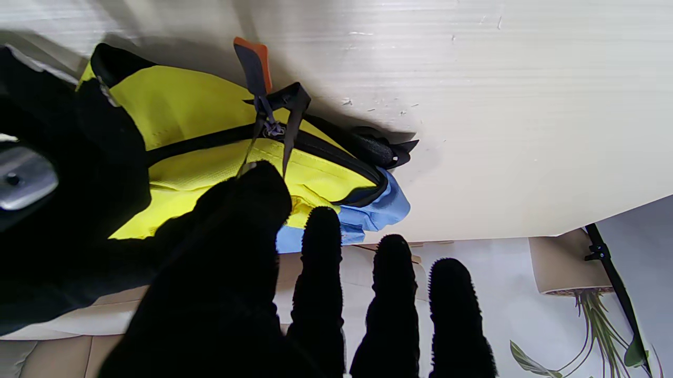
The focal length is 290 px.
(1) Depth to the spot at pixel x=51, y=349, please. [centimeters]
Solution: Looks like 67.9 cm.
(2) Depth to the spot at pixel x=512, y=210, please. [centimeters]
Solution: Looks like 49.2 cm.
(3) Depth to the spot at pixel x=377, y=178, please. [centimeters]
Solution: Looks like 25.4 cm.
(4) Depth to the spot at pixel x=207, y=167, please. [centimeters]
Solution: Looks like 18.3 cm.
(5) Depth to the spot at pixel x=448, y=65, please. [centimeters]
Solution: Looks like 19.9 cm.
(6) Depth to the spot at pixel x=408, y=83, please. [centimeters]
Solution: Looks like 21.4 cm.
